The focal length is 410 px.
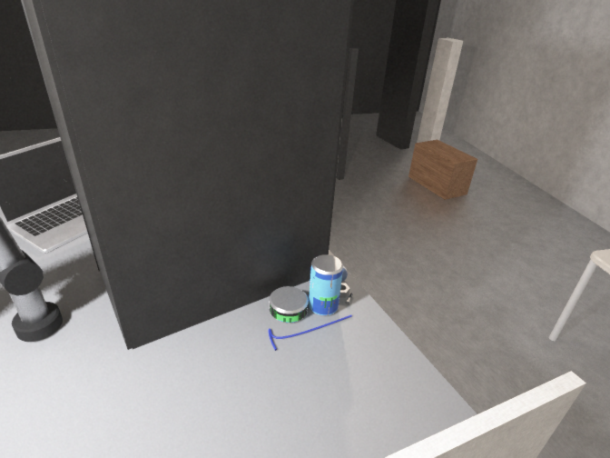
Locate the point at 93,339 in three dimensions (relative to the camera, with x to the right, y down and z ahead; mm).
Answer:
(-429, 224, 795)

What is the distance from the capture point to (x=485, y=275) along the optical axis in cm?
224.4

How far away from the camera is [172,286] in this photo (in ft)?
2.50

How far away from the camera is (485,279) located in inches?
87.31

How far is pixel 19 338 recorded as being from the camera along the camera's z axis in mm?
775

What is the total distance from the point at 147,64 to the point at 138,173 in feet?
0.53

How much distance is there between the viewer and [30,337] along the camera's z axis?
768mm

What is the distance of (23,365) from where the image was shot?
0.73 m

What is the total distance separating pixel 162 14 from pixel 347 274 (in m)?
0.66

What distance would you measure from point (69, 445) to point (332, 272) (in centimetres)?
53.9

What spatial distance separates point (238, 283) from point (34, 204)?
0.74 metres

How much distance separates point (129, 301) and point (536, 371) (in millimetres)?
1672

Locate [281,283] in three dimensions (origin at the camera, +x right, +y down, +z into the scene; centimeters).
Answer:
(-5.4, 12.7, 93.8)

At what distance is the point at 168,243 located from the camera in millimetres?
713

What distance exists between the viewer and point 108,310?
0.86 metres

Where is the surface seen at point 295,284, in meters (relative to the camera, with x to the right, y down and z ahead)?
(-0.024, 0.133, 0.967)

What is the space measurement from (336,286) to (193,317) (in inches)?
11.92

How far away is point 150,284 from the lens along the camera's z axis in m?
0.73
